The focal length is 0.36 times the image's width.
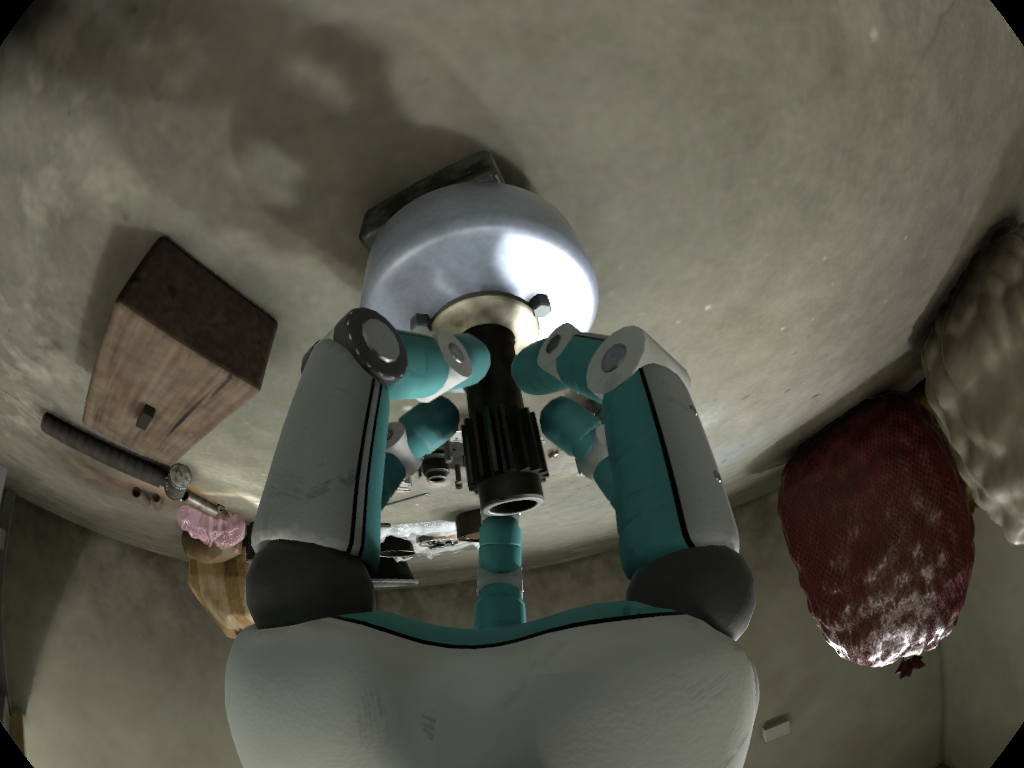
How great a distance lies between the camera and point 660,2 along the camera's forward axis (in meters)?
0.091

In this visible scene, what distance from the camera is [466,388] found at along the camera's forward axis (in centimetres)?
14.6

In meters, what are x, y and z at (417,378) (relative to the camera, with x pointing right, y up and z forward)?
(-0.022, 0.001, 0.086)

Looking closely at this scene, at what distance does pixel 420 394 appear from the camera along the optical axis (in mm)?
93

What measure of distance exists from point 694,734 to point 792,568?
2328mm

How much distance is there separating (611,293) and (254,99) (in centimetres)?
24.6

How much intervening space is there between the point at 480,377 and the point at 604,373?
56 millimetres

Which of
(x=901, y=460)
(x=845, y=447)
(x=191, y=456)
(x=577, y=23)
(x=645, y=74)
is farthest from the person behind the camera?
(x=845, y=447)

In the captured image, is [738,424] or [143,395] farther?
[738,424]

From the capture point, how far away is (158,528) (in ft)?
2.065

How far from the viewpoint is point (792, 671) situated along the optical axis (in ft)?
3.786

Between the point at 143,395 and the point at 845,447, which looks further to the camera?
the point at 845,447

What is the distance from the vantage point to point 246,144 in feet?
0.384

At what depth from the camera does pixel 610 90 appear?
13.2cm

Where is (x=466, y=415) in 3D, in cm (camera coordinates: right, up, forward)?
(-4.4, -3.0, 35.4)

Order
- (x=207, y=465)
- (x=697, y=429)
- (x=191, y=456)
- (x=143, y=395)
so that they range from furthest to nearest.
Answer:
(x=207, y=465), (x=191, y=456), (x=143, y=395), (x=697, y=429)

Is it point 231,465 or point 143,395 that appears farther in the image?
point 231,465

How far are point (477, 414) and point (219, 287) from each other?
182 millimetres

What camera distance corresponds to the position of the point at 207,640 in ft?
3.315

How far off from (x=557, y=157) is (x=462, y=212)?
7.5cm

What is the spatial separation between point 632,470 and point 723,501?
15 mm

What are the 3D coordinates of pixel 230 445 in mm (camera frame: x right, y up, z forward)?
(-322, -70, 334)

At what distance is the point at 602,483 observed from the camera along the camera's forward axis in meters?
0.125
